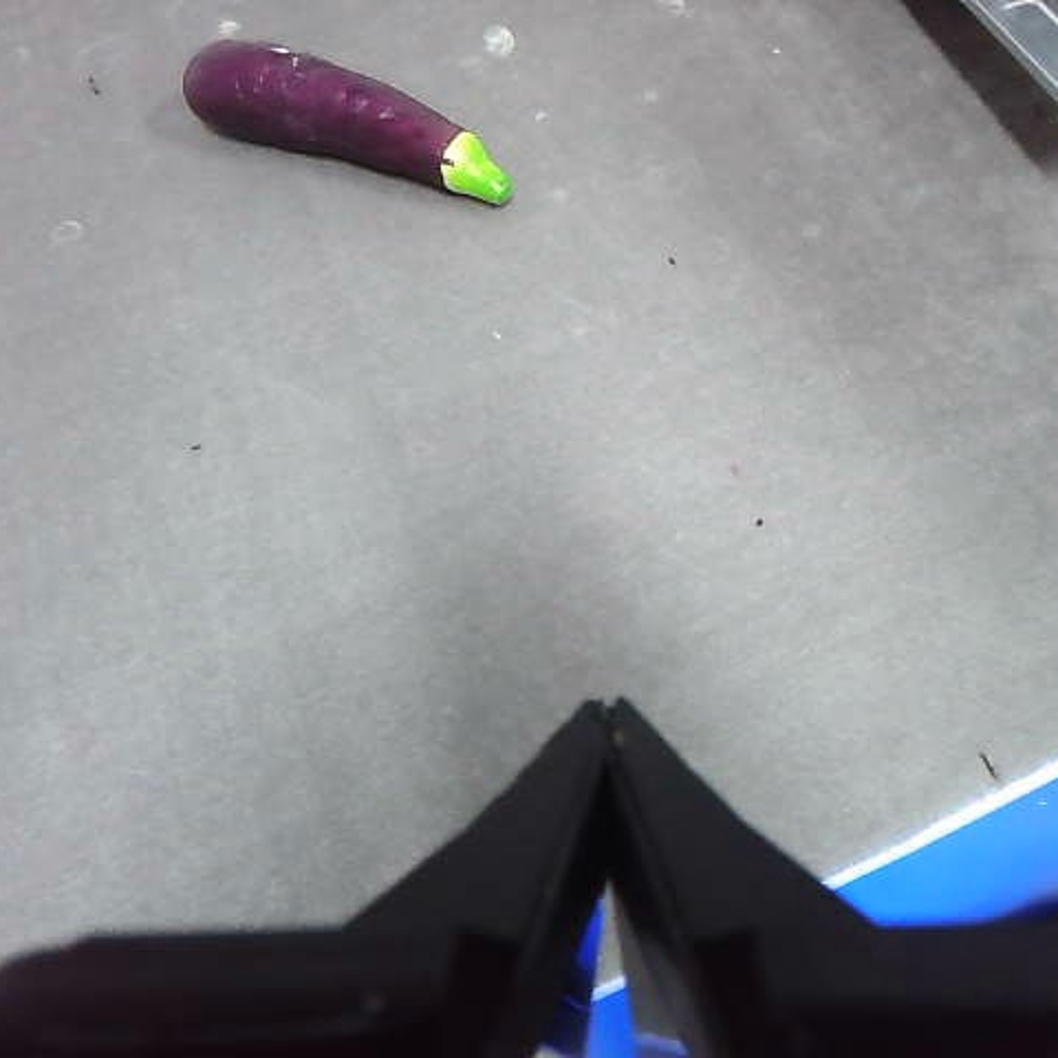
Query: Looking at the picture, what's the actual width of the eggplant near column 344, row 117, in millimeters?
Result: 38
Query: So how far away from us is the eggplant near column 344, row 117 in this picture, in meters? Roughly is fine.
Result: 0.45
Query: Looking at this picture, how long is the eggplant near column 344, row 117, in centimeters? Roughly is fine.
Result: 15
